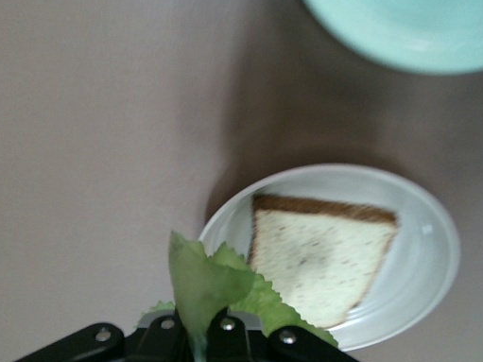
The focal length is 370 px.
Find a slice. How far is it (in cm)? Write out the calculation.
Location: (319, 249)
Endpoints: (250, 255), (378, 270)
Size in the image = sqrt((378 - 250)^2 + (270 - 255)^2) = 129 px
True size: about 10.3 cm
Depth = focal length * true size / size in the image = 370 * 10.3 / 129 = 29.5 cm
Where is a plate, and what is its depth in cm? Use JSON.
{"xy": [416, 275], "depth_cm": 29.6}
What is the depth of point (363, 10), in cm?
19.6
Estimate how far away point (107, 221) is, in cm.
29.6
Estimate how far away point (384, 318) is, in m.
0.32
